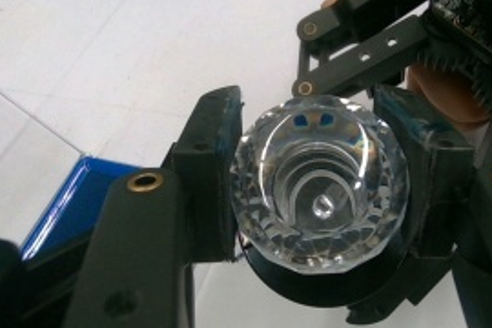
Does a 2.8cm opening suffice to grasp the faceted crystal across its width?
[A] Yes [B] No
B
